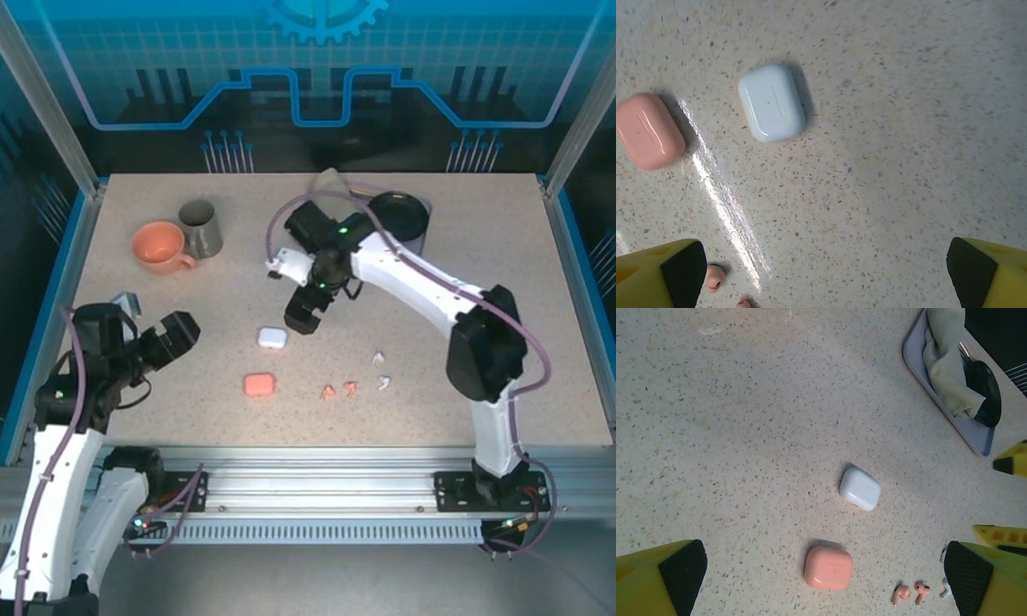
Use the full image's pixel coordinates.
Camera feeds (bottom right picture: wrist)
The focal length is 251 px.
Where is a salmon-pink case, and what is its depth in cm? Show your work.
Pixel: (828, 568)
Edges: (826, 588), (831, 547)
Apparent size = √((831 − 826)² + (588 − 547)²) = 41 px
Physical size ≈ 4.4 cm
Distance = focal length × physical size / apparent size = 251 × 4.4 / 41 = 26.9 cm
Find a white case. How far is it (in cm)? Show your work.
Pixel: (859, 489)
Edges: (850, 503), (868, 473)
Apparent size = √((868 − 850)² + (503 − 473)²) = 35 px
Physical size ≈ 4.4 cm
Distance = focal length × physical size / apparent size = 251 × 4.4 / 35 = 31.6 cm
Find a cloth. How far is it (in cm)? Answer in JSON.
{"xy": [945, 359], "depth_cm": 44.7}
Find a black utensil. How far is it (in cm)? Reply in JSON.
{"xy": [986, 385], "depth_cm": 56.4}
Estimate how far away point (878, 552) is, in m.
0.344
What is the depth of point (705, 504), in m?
0.238
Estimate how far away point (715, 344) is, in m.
0.265
